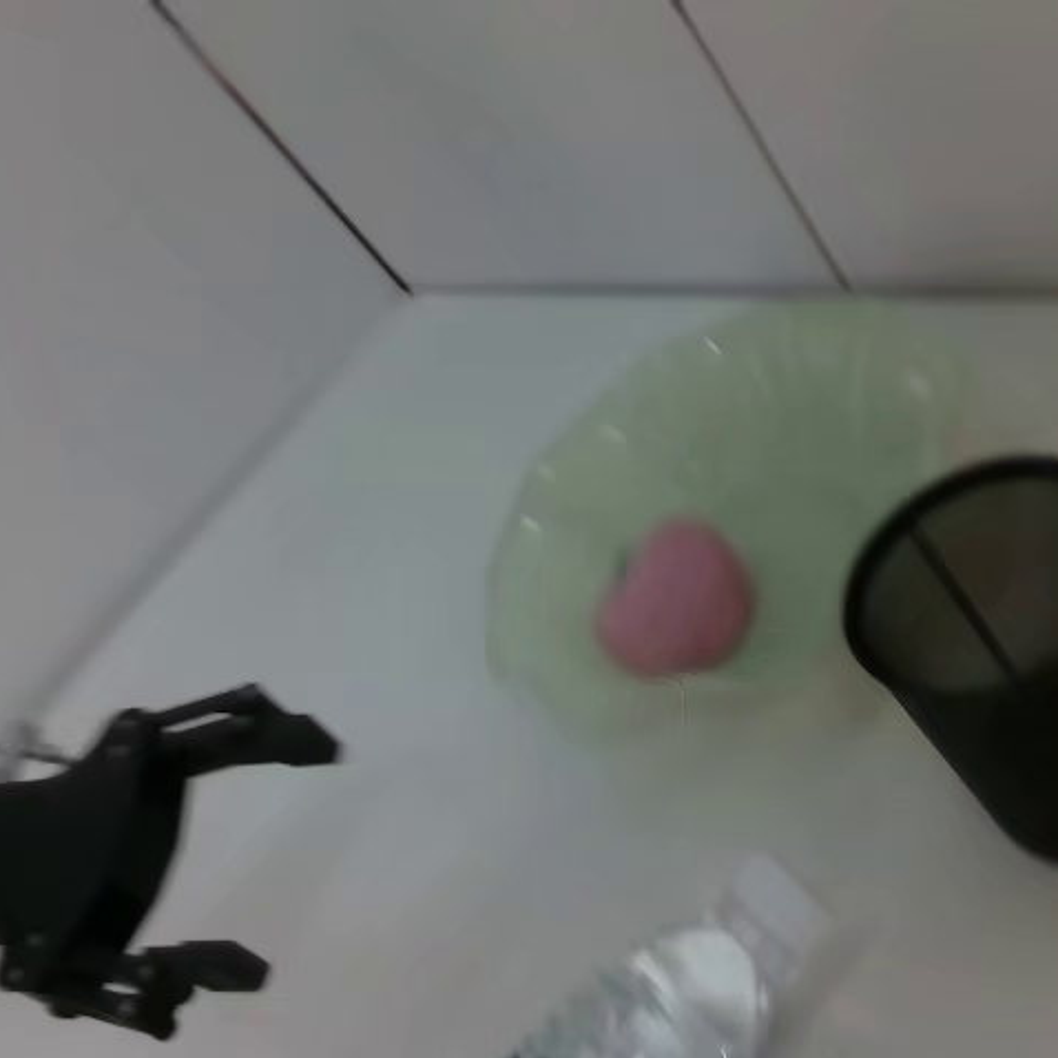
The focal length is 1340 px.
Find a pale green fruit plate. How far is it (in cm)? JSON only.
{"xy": [848, 408], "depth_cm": 57.7}
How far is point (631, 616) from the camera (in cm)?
52.5
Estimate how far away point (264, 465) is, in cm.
91.1
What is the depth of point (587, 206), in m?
0.748
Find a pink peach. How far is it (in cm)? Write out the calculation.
Pixel: (676, 600)
Edge pixels: (637, 676), (723, 537)
Apparent size = sqrt((723 - 637)**2 + (676 - 537)**2) = 163 px
Real size ~ 6.6 cm
Distance = focal length * real size / apparent size = 1340 * 6.6 / 163 = 54.3 cm
